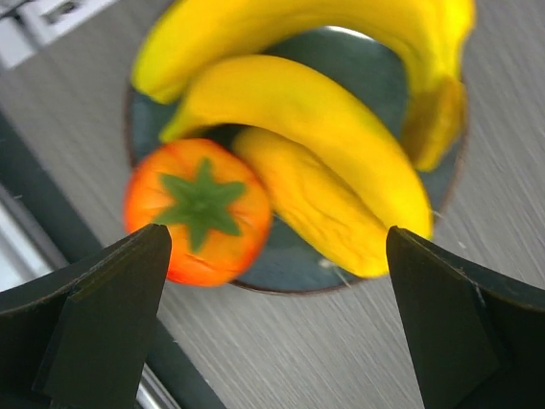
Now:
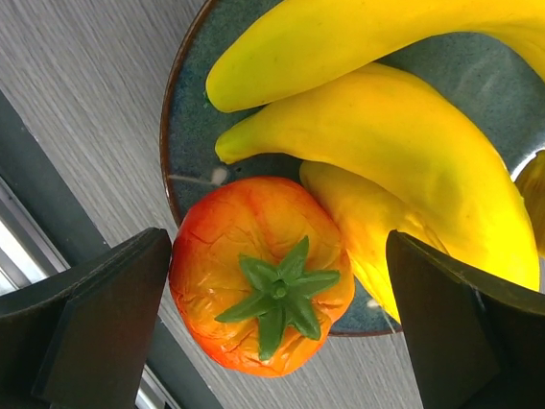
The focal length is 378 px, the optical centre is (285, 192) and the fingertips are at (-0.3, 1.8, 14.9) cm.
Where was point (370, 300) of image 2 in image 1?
[322, 260]
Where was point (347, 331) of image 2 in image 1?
[306, 290]
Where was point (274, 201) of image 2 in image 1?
[185, 145]
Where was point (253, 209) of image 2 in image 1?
[171, 153]
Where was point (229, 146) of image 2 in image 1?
[170, 131]
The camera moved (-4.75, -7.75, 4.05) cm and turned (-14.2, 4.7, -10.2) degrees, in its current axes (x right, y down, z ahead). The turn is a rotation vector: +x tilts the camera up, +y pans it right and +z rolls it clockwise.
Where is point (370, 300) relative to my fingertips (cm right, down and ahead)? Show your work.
Same point in image 1: (322, 260)
Lens distortion: small
With the camera's turn undone = (322, 260) rotated by (14.2, -4.7, 10.2) degrees = (286, 169)
Shift in y = 169 - 300 = -131 px
Pixels from centre = 169 - 192 = -23 px
Depth = (focal length × move down - pixels from centre × move ahead) / shift = (378 × (-7.75) - (-23) × 4.05) / (-131) = (-2929.5 - (-93.15)) / (-131) = -2836.35 / (-131) = 21.7 cm
Right of the camera = (x - centre x) × depth / focal length = (370 - 285) × 21.7 / 378 = 4.9 cm
Down from the camera = (y - centre y) × depth / focal length = (300 - 192) × 21.7 / 378 = 6.2 cm
Offset = (right, down, depth) - fingertips = (4.9, 6.2, 21.7) - (-0.3, 1.8, 14.9) = (5.2, 4.4, 6.8) cm
Between the fingers? no
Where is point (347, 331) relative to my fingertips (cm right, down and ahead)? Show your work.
Same point in image 1: (306, 290)
Lens distortion: small
With the camera's turn undone = (306, 290) rotated by (14.2, -4.7, 10.2) degrees = (266, 194)
Shift in y = 194 - 331 = -137 px
Pixels from centre = 194 - 192 = 2 px
Depth = (focal length × move down - pixels from centre × move ahead) / shift = (378 × (-7.75) - 2 × 4.05) / (-137) = (-2929.5 - 8.1) / (-137) = -2937.6 / (-137) = 21.4 cm
Right of the camera = (x - centre x) × depth / focal length = (347 - 285) × 21.4 / 378 = 3.5 cm
Down from the camera = (y - centre y) × depth / focal length = (331 - 192) × 21.4 / 378 = 7.9 cm
Offset = (right, down, depth) - fingertips = (3.5, 7.9, 21.4) - (-0.3, 1.8, 14.9) = (3.8, 6.1, 6.5) cm
Between the fingers? no
